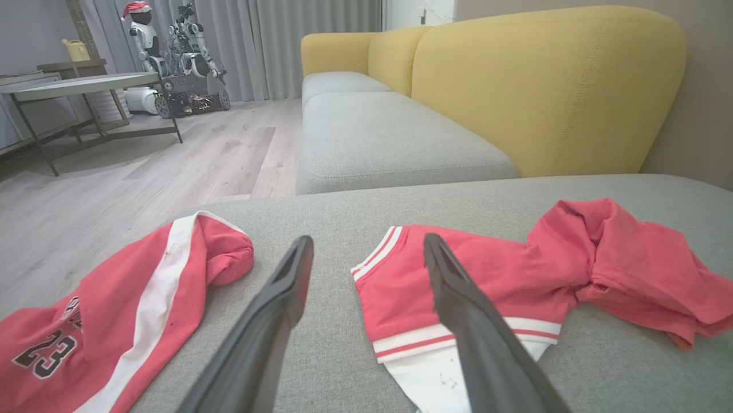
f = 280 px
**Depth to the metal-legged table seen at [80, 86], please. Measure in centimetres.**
137.1 cm

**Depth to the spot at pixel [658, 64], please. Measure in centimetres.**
55.9 cm

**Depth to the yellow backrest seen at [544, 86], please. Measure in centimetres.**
65.8 cm

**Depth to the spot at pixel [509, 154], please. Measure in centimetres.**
79.7 cm

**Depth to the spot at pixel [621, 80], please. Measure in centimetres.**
56.8 cm

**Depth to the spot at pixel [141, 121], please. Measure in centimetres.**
256.7 cm

